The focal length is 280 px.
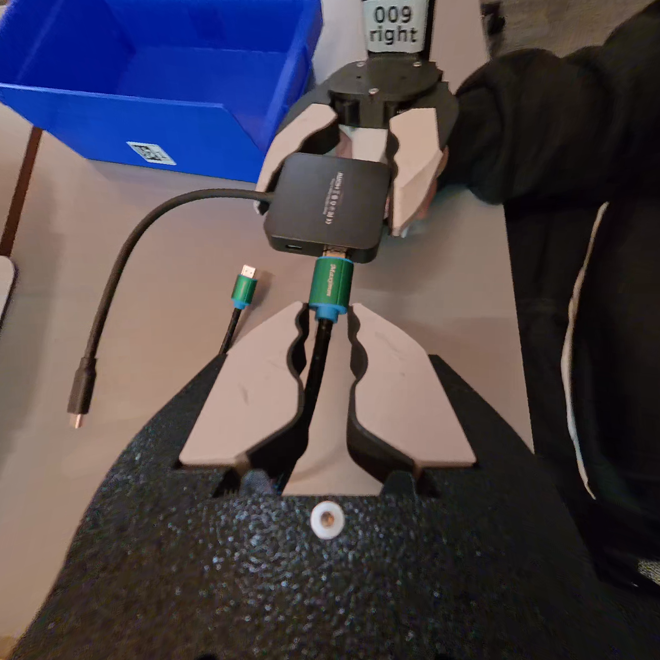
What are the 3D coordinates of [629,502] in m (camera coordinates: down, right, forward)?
(0.154, 0.269, 0.249)

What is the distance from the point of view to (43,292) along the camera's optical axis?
1.084 ft

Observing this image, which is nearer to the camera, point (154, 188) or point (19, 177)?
point (154, 188)

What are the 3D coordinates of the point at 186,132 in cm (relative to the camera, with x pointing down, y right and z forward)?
(-18.3, -13.3, 25.7)

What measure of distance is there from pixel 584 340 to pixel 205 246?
0.403m

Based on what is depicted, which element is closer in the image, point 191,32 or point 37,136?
point 191,32

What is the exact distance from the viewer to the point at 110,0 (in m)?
0.347

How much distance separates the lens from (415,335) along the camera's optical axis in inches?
10.37

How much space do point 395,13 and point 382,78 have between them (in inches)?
1.28

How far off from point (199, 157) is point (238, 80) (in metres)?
0.149

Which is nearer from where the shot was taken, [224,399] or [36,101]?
[224,399]

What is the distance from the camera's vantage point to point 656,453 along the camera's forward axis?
0.210m

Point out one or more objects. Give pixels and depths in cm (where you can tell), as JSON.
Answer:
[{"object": "plugged-in HDMI cable", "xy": [318, 364]}, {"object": "switch", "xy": [327, 205], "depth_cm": 14.4}]

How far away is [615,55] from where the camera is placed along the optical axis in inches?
8.82

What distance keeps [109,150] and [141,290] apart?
17.4cm

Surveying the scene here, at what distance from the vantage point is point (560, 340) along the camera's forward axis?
0.285 m

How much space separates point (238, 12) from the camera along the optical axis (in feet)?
1.065

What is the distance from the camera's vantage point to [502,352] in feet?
0.820
